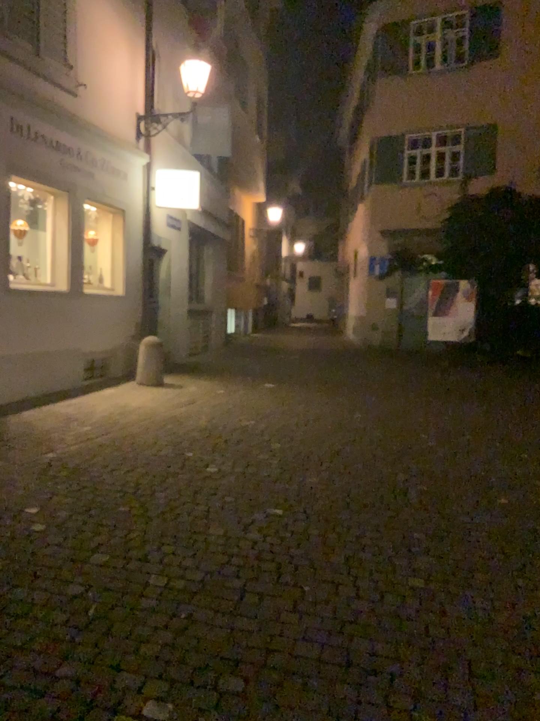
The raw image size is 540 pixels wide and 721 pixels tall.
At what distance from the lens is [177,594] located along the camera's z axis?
292cm

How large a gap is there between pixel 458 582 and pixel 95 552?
1.96 meters

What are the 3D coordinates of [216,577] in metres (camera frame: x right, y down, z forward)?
(-0.27, 1.15, 3.11)

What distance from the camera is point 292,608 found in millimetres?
2873

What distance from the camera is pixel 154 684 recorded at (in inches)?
90.1

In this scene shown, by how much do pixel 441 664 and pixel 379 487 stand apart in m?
2.16

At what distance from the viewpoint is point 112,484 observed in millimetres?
4270

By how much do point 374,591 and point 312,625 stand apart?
1.57ft

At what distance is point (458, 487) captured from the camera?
4816 millimetres

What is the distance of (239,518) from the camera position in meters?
3.87

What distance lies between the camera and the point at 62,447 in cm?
494

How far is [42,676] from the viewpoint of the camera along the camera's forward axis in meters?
2.28

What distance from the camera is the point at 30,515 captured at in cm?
367

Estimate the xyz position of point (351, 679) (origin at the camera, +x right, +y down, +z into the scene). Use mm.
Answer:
(328, 1292, 2396)

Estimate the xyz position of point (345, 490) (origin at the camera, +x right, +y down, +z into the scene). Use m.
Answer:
(0.58, 1.03, 4.54)
